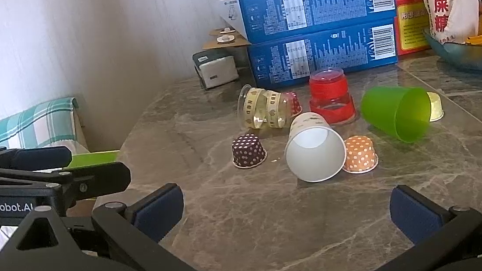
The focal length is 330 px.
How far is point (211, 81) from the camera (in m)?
0.751
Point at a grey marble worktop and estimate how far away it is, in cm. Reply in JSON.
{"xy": [466, 160], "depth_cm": 35.2}
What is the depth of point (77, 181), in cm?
14.5
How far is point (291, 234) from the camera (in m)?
0.316
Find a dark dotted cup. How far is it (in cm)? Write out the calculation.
Position in the image: (248, 151)
Opposite edges: (238, 136), (255, 167)
Apparent span = √((255 - 238)² + (167 - 136)²) = 35 px
Physical span ≈ 4.9 cm
Distance = focal length · physical span / apparent span = 330 · 4.9 / 35 = 46.2 cm
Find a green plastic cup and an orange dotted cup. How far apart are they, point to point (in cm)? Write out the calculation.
Green plastic cup: pixel (396, 112), depth ≈ 38.6 cm
Orange dotted cup: pixel (361, 154), depth ≈ 37.6 cm
Offset in the image plane ≈ 6.7 cm
Depth offset = 38.6 - 37.6 = 1.0 cm
Total distance = √(offset in the image plane² + depth offset²) = √(6.7² + 1.0²) = 6.8 cm
